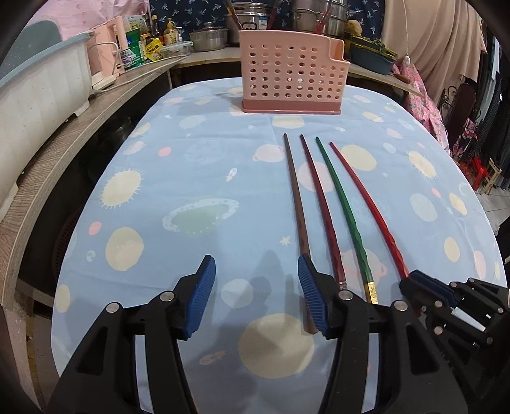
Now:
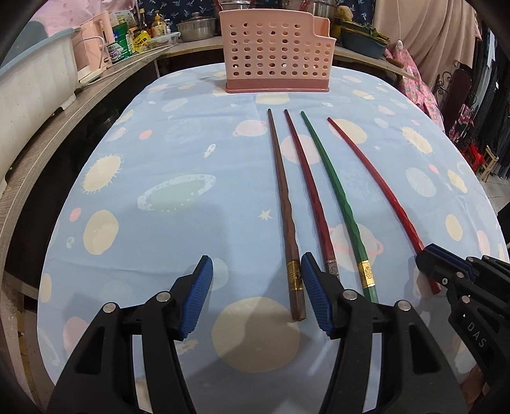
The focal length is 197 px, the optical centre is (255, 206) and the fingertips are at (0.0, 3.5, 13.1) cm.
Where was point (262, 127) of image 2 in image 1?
[280, 153]
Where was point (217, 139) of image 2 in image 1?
[237, 163]
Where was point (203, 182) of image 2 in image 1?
[227, 206]
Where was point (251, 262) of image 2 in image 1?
[273, 283]
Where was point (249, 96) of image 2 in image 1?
[265, 118]
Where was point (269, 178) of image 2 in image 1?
[287, 205]
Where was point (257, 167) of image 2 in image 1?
[276, 194]
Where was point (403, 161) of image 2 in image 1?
[408, 187]
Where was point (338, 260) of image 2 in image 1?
[348, 281]
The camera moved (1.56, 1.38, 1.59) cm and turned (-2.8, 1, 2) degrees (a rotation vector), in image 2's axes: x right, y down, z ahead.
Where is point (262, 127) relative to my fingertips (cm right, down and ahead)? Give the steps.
Match in image 1: (280, 153)
Lens distortion: too large to triangulate
Depth by eye ≈ 21.7 cm
Right of the camera ≈ 0.8 cm
Down from the camera ≈ -9.2 cm
From the fingertips = (right, down, depth) − fingertips = (0.8, -9.2, 21.7) − (0.0, 3.5, 13.1) = (0.8, -12.7, 8.6) cm
Between the fingers? no
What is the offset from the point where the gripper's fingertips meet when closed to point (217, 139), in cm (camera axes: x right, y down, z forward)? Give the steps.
Match in image 1: (237, 163)
Lens distortion: too large to triangulate
Depth by eye ≈ 20.7 cm
Right of the camera ≈ -4.3 cm
Down from the camera ≈ -7.5 cm
From the fingertips = (right, down, depth) − fingertips = (-4.3, -7.5, 20.7) − (0.0, 3.5, 13.1) = (-4.3, -11.0, 7.6) cm
Between the fingers? no
